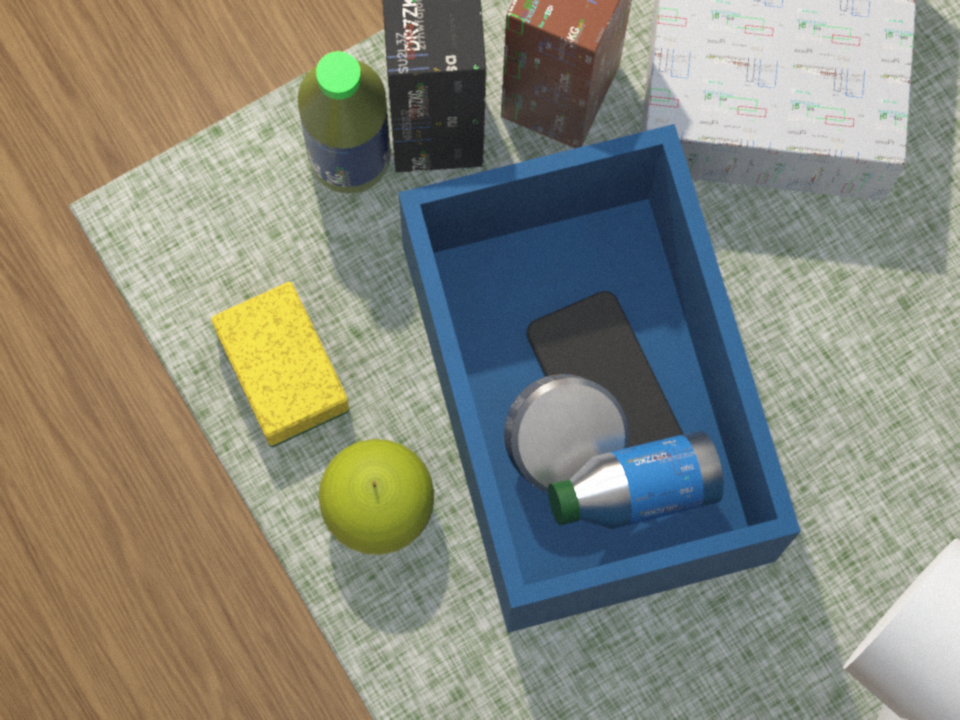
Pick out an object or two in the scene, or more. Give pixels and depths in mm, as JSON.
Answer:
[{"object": "can", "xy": [562, 428], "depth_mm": 1520}, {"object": "sponge", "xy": [281, 364], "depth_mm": 1554}]

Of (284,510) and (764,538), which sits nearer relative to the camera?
(764,538)

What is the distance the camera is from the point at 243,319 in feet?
5.13

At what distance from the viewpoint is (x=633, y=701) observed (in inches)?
60.34

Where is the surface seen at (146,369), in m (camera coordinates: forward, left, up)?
(2.341, 0.361, -0.010)

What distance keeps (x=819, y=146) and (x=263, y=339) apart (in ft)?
1.39

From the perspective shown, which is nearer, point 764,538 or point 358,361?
point 764,538

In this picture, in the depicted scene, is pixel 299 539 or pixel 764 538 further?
pixel 299 539

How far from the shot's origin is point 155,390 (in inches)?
91.93

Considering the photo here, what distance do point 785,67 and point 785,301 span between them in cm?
17.3

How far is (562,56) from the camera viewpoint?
148.7cm

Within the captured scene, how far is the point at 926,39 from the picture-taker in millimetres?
1666

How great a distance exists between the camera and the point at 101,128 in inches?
94.97

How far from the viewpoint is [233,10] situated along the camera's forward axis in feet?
8.04

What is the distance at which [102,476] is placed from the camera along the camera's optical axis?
231.0 centimetres

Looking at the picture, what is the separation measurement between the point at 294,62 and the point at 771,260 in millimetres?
957

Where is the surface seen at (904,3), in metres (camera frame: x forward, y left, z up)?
(1.587, -0.311, 0.261)

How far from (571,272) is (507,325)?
0.207 feet
